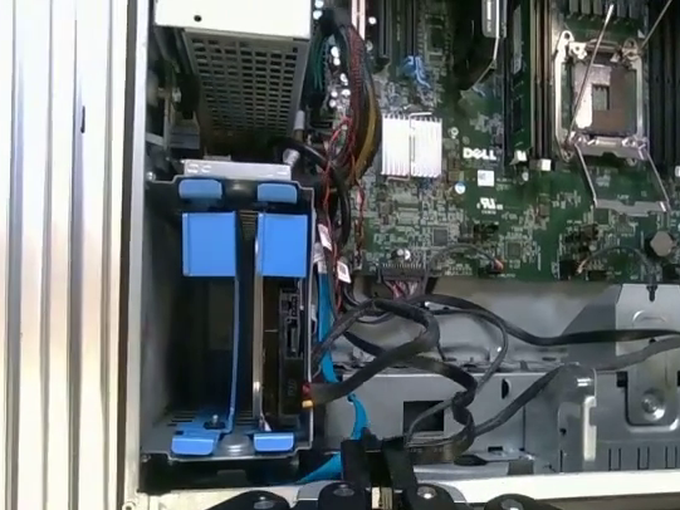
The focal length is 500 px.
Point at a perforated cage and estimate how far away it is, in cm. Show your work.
Pixel: (250, 78)
Edges: (200, 82), (300, 90)
Apparent span = sqrt((300 - 200)**2 + (90 - 82)**2) = 100 px
Physical span ~ 4.9 cm
Distance = focal length * physical span / apparent span = 500 * 4.9 / 100 = 24.5 cm
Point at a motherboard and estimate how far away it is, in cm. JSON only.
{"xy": [513, 197], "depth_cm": 37.7}
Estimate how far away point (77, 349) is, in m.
0.333
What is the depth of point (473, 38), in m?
0.313
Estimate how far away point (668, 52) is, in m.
0.395
